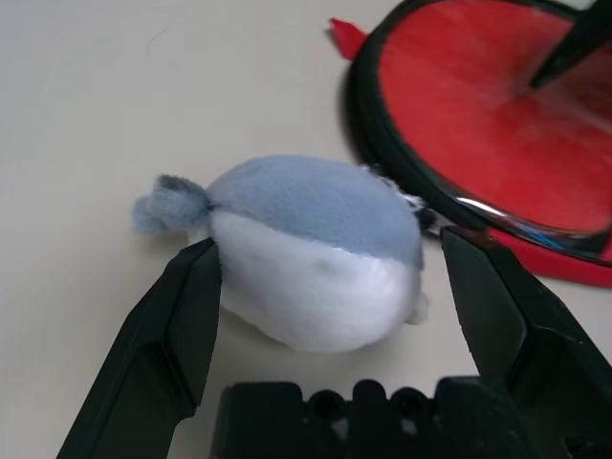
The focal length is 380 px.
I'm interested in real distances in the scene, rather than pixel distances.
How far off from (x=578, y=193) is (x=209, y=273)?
0.604 feet

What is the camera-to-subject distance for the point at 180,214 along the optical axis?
0.117 m

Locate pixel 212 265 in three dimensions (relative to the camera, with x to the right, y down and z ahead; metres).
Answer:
(-0.027, 0.010, 0.109)

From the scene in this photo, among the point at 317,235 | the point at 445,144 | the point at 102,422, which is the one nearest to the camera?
the point at 102,422

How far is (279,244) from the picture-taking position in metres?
0.107

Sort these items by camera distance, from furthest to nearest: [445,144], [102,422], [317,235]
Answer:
1. [445,144]
2. [317,235]
3. [102,422]

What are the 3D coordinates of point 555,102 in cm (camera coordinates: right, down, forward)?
(14.1, -7.3, 21.2)

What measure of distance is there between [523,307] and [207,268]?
78 millimetres

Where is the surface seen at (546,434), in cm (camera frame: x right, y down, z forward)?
(4.7, 4.0, 7.3)

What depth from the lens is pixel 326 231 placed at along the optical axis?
10.7cm

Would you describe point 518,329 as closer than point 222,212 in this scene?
Yes

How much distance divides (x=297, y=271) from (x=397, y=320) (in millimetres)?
37

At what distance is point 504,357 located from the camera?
8.2cm

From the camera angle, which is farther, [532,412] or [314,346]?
[314,346]

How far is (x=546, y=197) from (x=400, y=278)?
4.64 inches

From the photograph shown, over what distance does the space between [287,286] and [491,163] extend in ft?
0.443

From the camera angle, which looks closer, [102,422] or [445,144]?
[102,422]

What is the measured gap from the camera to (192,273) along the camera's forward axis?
0.094 meters

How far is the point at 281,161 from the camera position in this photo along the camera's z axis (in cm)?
11.9

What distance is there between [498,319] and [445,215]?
9.5 cm

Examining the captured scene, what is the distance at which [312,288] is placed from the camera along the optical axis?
10.8 centimetres

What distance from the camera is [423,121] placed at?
0.193 meters

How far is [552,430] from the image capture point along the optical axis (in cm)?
7.2
